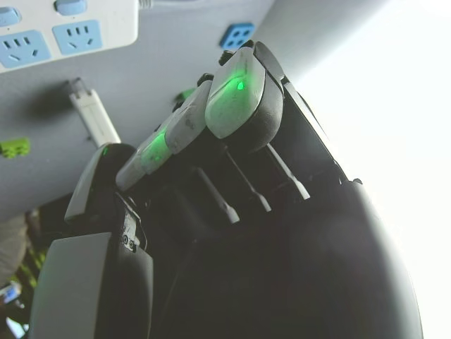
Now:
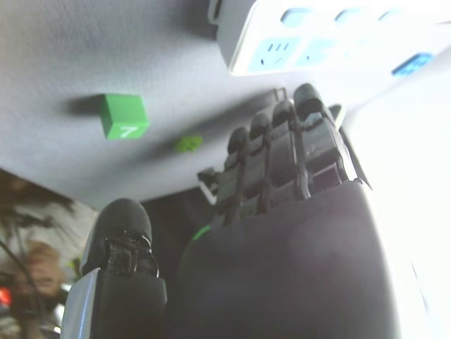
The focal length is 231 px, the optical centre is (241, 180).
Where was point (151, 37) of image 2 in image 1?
out of view
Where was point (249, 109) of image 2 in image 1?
[62, 103]
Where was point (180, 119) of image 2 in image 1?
out of view
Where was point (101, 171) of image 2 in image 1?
out of view
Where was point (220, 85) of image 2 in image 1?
out of view
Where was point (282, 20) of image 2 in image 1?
out of view
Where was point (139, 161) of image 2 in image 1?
out of view
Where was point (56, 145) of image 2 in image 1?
out of view
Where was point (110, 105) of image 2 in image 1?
out of view
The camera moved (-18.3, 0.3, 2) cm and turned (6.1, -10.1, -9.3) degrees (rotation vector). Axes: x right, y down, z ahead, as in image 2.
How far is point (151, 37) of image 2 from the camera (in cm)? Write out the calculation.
Same point in image 1: out of view, so can't triangulate
Depth ≈ 16.4 cm
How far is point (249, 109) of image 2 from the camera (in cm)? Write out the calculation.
Same point in image 1: (62, 103)
Lens distortion: small
Without the rotation = (62, 103) rotated by (-6.1, 10.1, 9.3) degrees = (135, 115)
Disparity in x = 135 - 249 = -114 px
Pixels from centre = 135 - 241 = -106 px
Depth = (focal length · move right - pixels from centre · move ahead) / disparity = (231 · (-18.3) - (-106) · 2) / (-114) = (-4227.3 - (-212)) / (-114) = -4015.3 / (-114) = 35.2 cm
